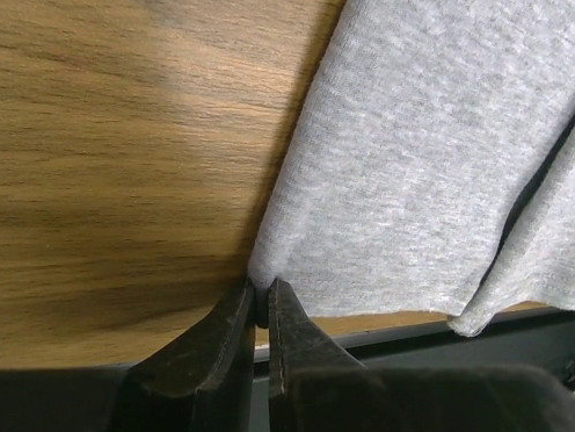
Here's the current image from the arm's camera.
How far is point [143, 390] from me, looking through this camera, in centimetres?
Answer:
around 3.4 cm
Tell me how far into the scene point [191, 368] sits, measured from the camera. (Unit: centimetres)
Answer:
around 7.5 cm
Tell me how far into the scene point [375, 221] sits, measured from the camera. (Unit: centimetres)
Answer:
around 14.9 cm
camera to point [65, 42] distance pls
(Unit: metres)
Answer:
around 0.089 m
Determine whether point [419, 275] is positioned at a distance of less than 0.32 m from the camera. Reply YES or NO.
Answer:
YES
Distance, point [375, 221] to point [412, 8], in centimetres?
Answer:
around 6.4 cm
